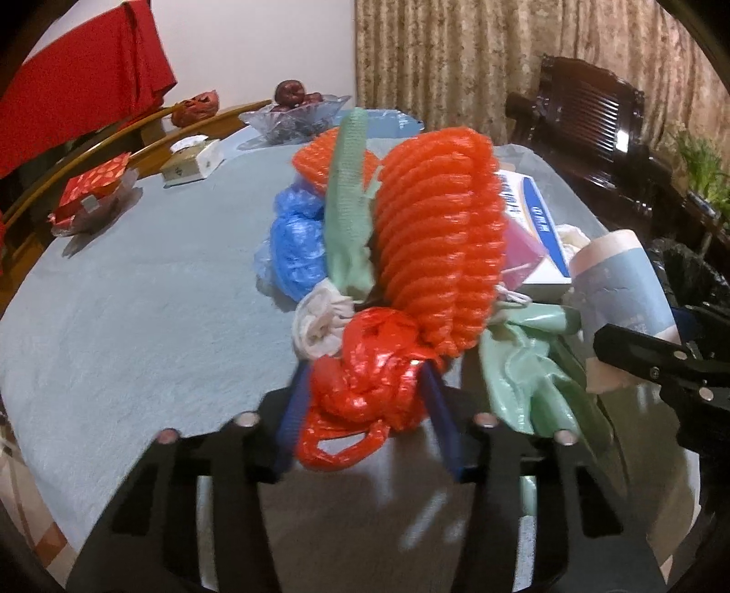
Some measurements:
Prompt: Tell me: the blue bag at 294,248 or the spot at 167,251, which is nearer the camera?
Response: blue bag at 294,248

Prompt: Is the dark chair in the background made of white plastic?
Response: No, it looks like dark brown wood.

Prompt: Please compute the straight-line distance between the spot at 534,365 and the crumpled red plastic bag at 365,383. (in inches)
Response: 3.4

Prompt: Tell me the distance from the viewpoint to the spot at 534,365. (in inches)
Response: 4.8

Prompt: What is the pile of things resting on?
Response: A table with a plain, pale covering

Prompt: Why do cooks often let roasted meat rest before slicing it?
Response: Resting helps the meat keep more of its juices when it is cut.

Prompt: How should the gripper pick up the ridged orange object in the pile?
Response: Close gently around its middle and lift slowly so it isn't crushed and nothing else is dragged along.

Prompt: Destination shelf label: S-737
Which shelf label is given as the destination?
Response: The destination shelf label is S-737.

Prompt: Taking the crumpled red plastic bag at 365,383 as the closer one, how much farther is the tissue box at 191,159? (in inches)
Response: 11.2

